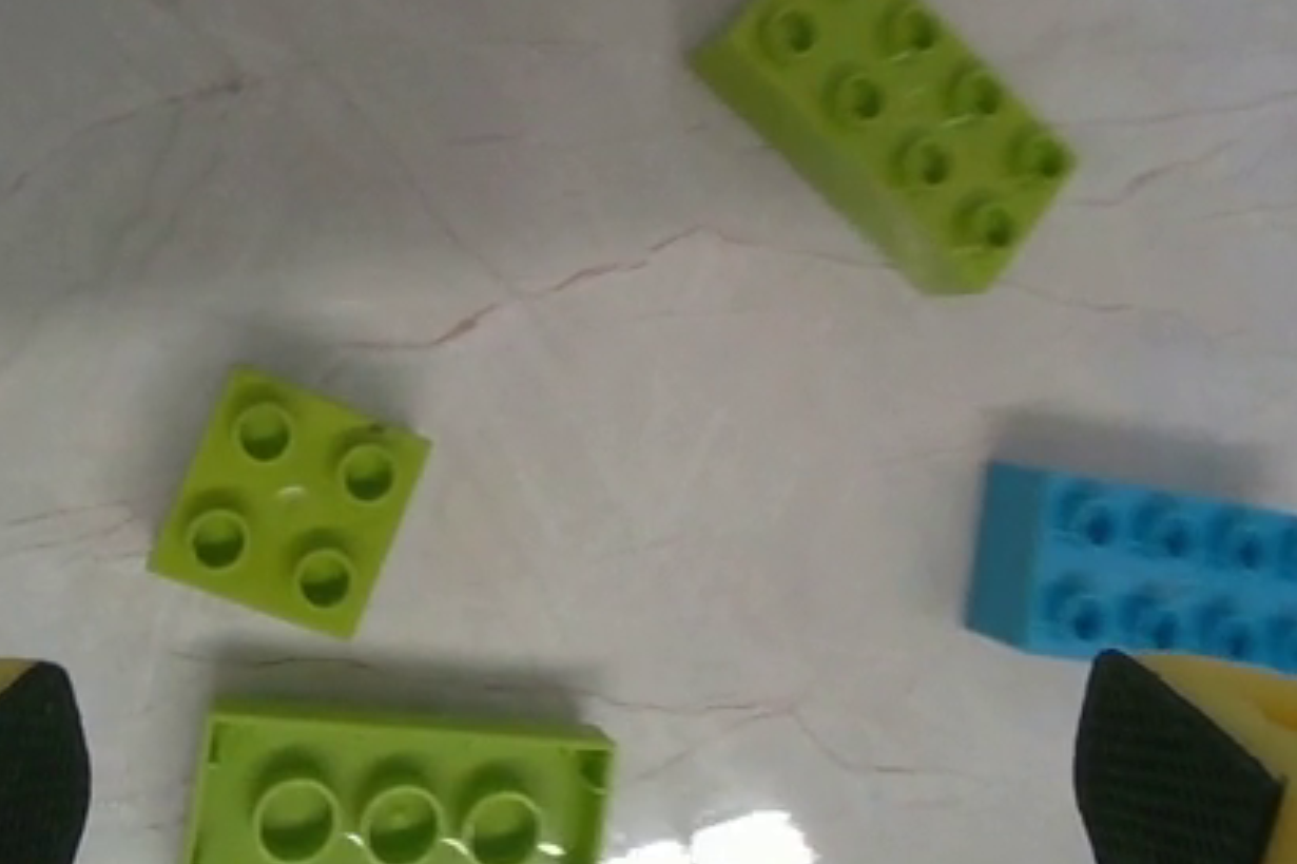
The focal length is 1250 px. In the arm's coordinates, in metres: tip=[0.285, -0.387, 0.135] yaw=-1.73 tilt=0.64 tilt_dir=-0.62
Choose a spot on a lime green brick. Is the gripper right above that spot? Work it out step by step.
Lime green brick: pixel (295, 488)
Spot straight below the gripper: (377, 561)
Error right in the picture ≈ -0.012 m
Error up in the picture ≈ 0.011 m
Picture right, in the arm's axes = (cos(yaw), sin(yaw)) = (cos(-1.73), sin(-1.73)) = (-0.159, -0.987)
Picture up, in the arm's axes = (-sin(yaw), cos(yaw)) = (0.987, -0.159)
Move = error right × picture right + error up × picture up = -0.012 × (-0.159, -0.987) + 0.011 × (0.987, -0.159) = (0.013, 0.010) m
Target = tip + move = (0.285, -0.387) + (0.013, 0.010) = (0.298, -0.377) m
Distance to move = √(0.013² + 0.010²) = 0.016 m
Lined up (within 0.02 m)? 0.016 < 0.02, so yes
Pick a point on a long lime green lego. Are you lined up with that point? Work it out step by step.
Long lime green lego: pixel (852, 77)
Spot straight below the gripper: (377, 561)
Error right in the picture ≈ 0.077 m
Error up in the picture ≈ 0.076 m
Picture right, in the arm's axes = (cos(yaw), sin(yaw)) = (cos(-1.73), sin(-1.73)) = (-0.159, -0.987)
Picture up, in the arm's axes = (-sin(yaw), cos(yaw)) = (0.987, -0.159)
Move = error right × picture right + error up × picture up = 0.077 × (-0.159, -0.987) + 0.076 × (0.987, -0.159) = (0.063, -0.088) m
Target = tip + move = (0.285, -0.387) + (0.063, -0.088) = (0.348, -0.475) m
Distance to move = √(0.063² + (-0.088)²) = 0.108 m
Lined up (within 0.02 m)? 0.108 ≥ 0.02, so no
